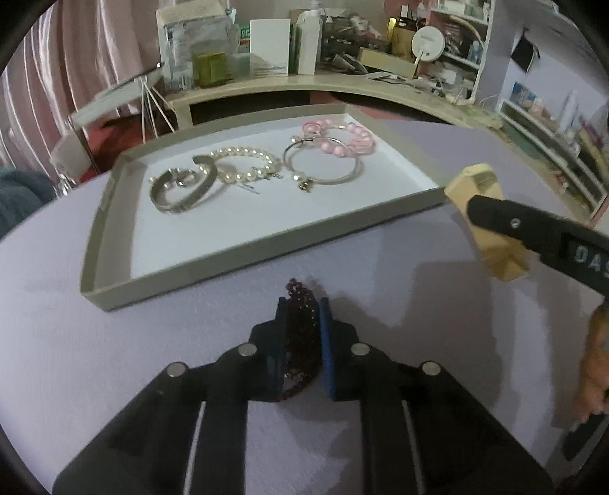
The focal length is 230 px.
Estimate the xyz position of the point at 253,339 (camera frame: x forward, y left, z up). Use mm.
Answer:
(86, 20, -36)

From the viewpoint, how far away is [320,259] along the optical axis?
0.493ft

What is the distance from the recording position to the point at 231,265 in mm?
134

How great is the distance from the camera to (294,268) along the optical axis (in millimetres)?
146

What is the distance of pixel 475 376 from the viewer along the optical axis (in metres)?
0.101

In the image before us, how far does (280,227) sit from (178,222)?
83mm

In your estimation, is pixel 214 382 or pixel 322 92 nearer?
pixel 214 382

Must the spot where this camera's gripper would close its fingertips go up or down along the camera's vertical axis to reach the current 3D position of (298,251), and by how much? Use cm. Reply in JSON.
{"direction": "up", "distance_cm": 3.3}

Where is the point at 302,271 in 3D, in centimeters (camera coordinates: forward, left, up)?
(14.4, 0.1, -1.4)

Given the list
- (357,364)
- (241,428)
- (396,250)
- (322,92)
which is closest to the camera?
(241,428)

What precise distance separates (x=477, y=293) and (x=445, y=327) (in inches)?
1.78

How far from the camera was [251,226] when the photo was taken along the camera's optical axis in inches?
6.50

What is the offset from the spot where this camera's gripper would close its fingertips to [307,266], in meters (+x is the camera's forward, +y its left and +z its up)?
(0.016, -0.003, 0.024)

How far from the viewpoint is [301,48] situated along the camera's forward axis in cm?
48.5

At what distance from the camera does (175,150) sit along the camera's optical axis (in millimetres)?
225

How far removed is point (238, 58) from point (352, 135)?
479 mm

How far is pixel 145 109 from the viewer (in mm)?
356

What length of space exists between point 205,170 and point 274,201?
0.076 m

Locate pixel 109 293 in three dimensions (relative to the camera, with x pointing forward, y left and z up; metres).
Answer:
(0.103, 0.117, -0.027)

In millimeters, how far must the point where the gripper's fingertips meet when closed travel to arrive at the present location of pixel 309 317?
15

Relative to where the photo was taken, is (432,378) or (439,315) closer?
(432,378)

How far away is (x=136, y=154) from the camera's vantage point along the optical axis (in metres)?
0.204

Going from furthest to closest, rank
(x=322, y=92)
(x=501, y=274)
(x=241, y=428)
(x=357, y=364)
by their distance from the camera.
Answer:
(x=322, y=92)
(x=501, y=274)
(x=357, y=364)
(x=241, y=428)

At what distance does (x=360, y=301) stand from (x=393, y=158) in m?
0.175

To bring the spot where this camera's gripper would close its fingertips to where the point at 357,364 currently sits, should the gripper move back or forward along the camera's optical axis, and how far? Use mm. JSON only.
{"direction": "back", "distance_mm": 59}

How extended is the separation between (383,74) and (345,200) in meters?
0.768
